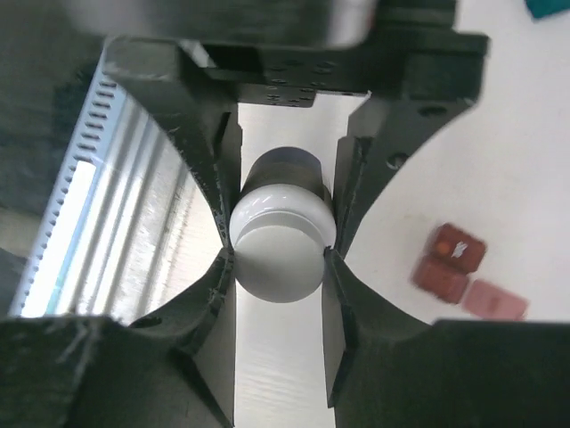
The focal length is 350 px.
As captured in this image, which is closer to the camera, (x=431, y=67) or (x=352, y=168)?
(x=431, y=67)

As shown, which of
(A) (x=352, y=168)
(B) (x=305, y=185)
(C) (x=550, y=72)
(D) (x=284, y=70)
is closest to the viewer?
(D) (x=284, y=70)

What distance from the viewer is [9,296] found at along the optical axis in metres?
0.305

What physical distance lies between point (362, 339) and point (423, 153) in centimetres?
27.9

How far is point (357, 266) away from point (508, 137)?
0.181 m

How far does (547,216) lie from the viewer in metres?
0.301

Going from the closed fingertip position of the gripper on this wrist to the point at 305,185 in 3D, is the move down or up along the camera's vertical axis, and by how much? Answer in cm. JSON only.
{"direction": "up", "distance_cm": 3.2}

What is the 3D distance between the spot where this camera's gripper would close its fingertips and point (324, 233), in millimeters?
21

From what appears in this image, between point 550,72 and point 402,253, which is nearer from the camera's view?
point 402,253

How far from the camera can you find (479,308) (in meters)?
0.266

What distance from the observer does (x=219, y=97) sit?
138mm

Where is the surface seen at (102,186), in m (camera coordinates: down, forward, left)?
(-0.027, 0.317, 0.169)

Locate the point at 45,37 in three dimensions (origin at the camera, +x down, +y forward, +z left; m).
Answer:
(-0.180, 0.344, 0.241)

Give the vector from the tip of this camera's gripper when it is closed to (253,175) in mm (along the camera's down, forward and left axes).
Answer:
(-38, 25, 15)

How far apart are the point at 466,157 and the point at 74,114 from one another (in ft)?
1.209

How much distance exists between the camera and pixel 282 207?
147 millimetres

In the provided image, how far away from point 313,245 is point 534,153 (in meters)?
0.282

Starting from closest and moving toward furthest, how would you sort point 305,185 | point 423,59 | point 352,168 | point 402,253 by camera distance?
point 423,59
point 352,168
point 305,185
point 402,253

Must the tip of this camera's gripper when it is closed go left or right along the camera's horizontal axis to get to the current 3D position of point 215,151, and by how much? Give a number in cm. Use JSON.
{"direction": "left", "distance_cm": 2.6}

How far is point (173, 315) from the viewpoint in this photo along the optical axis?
0.263 ft

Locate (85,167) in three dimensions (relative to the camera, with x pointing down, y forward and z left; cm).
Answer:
(-4.6, 32.0, 18.7)

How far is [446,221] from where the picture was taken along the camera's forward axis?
302mm

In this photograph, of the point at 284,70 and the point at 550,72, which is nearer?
the point at 284,70

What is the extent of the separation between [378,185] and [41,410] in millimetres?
128

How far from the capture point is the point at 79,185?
31.7 cm

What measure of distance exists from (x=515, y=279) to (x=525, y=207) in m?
0.064

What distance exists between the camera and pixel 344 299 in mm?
92
